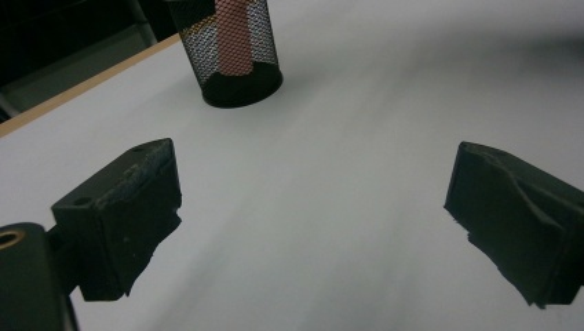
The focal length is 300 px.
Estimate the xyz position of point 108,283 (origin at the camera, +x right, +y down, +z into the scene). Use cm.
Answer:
(-4.2, 2.7, 6.8)

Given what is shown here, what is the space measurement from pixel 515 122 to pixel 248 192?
7.51 inches

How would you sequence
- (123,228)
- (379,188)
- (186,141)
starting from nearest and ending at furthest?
(123,228) → (379,188) → (186,141)

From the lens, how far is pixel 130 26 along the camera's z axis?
1606 millimetres

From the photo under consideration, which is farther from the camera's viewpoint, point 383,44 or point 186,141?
point 383,44

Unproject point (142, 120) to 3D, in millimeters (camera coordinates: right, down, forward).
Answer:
(-146, -44, 290)

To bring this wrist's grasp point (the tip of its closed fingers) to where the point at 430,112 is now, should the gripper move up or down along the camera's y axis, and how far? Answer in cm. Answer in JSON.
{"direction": "up", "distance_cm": 4.3}

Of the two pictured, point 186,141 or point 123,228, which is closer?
point 123,228

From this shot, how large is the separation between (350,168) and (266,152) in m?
0.064

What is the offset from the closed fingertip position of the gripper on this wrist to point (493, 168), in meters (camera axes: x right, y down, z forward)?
(0.042, -0.001, -0.036)

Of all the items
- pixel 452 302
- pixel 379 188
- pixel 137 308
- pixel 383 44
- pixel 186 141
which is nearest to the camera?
pixel 452 302

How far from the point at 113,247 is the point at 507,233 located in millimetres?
93

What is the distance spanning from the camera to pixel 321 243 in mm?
159

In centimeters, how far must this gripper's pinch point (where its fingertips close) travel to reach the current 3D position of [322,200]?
7.3

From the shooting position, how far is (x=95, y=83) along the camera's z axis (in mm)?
425

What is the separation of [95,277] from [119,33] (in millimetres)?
1890

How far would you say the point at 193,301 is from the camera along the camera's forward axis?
0.480ft

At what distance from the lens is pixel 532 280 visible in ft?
0.219

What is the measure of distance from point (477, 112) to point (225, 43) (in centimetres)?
20.5

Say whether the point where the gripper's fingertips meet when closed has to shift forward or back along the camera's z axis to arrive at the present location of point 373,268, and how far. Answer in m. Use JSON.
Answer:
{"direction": "forward", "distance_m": 0.033}

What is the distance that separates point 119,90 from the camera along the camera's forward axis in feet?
1.158

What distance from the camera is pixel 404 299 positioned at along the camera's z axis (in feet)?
0.432

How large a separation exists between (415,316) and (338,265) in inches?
1.57

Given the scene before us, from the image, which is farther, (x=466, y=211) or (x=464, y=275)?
(x=464, y=275)

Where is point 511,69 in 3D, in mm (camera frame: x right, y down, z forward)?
(191, -83, 257)

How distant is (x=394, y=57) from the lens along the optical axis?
0.305 m

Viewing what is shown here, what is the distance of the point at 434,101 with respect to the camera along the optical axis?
23.9 centimetres
